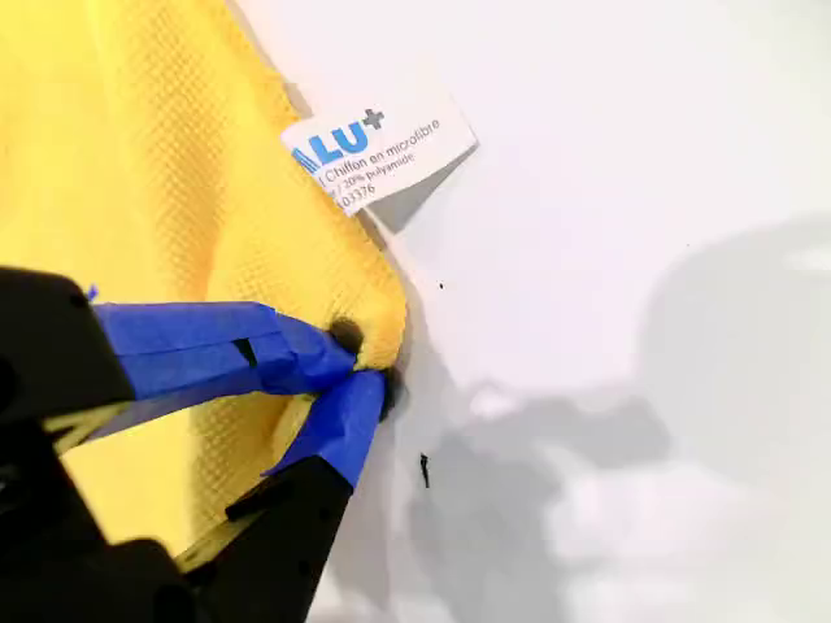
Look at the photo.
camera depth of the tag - 14.7 cm
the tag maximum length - 4.1 cm
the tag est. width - 2.4 cm
